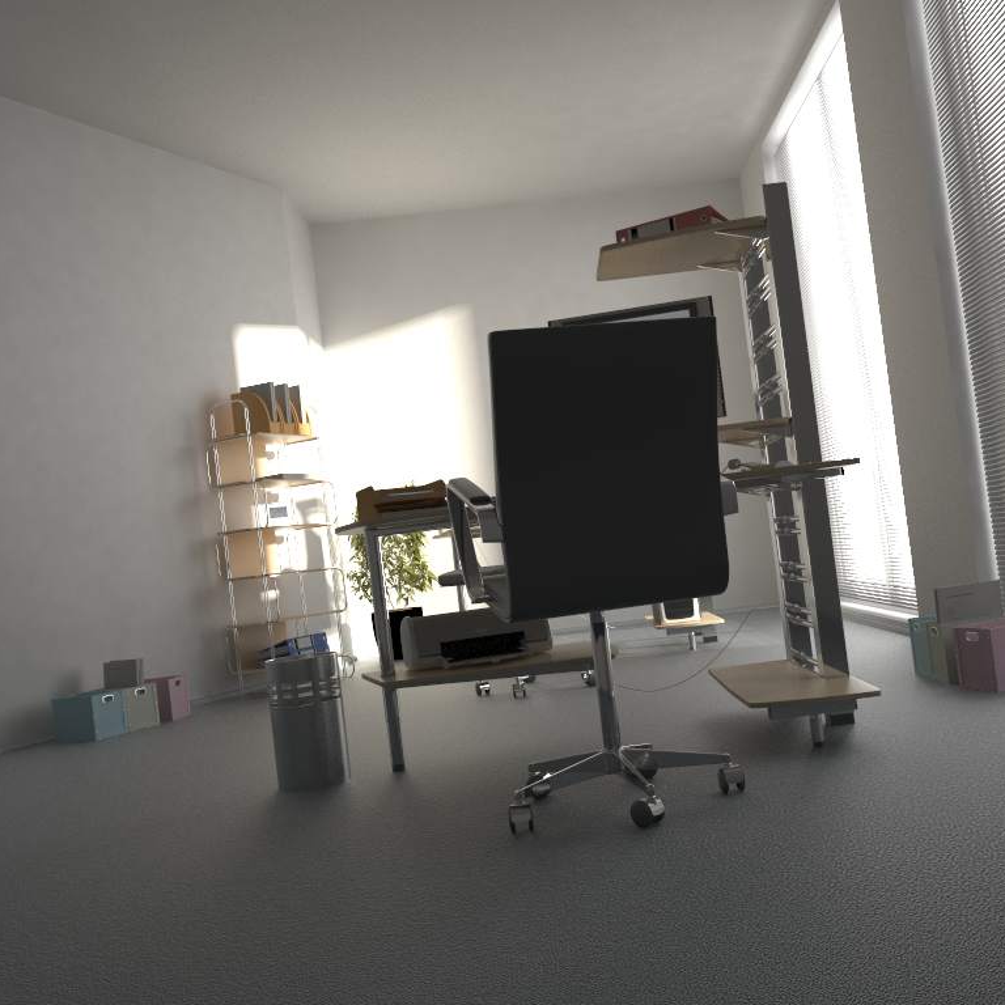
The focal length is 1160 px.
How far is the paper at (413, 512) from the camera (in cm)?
359.7
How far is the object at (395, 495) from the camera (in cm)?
360.0
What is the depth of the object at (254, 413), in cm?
637.2
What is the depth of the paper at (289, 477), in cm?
649.9
